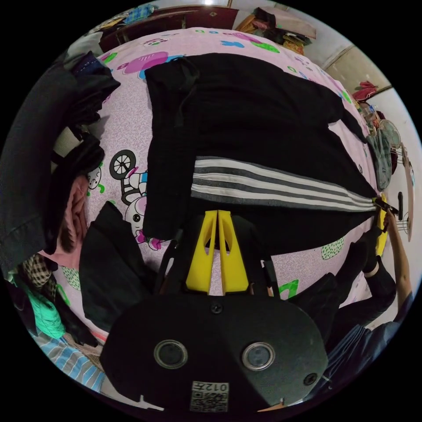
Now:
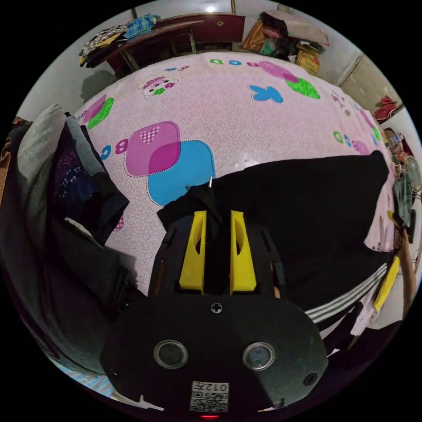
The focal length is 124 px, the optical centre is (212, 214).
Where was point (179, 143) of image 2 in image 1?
[166, 57]
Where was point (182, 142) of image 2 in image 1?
[169, 57]
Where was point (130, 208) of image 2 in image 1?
[120, 88]
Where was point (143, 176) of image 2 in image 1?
[137, 72]
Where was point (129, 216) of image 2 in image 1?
[117, 92]
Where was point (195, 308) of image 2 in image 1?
on the gripper
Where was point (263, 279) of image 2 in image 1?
on the gripper
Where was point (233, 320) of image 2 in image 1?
on the gripper
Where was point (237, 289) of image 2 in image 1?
on the gripper
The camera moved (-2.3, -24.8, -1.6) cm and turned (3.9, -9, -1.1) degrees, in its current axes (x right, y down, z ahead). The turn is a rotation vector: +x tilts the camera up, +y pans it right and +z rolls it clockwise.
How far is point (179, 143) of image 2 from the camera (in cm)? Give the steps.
Match in image 1: (166, 57)
Lens distortion: too large to triangulate
Depth ≈ 18.3 cm
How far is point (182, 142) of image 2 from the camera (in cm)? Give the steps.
Match in image 1: (169, 57)
Lens distortion: too large to triangulate
Depth ≈ 18.3 cm
